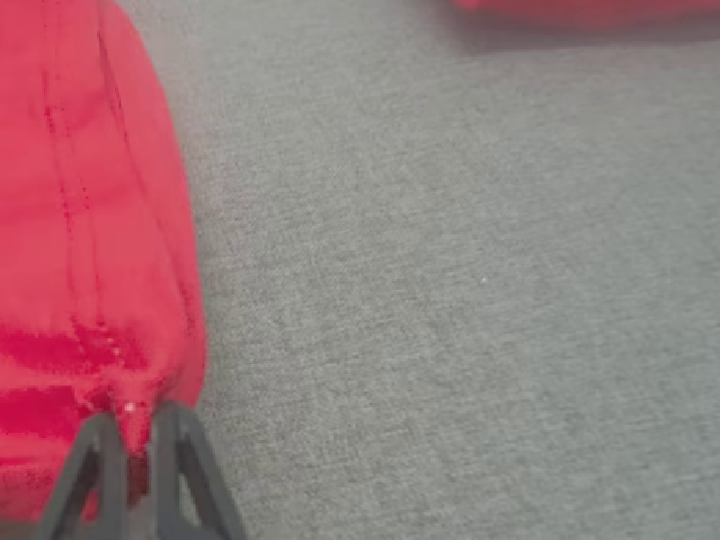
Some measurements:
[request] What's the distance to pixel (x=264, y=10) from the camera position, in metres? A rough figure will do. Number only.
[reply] 0.25
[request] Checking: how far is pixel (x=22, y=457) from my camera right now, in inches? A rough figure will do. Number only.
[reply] 5
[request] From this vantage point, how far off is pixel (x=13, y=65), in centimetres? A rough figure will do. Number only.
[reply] 21
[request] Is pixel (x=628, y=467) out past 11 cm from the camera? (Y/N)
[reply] Y
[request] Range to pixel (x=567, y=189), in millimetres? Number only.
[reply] 200
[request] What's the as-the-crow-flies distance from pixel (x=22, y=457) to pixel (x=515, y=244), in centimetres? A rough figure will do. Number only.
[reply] 12
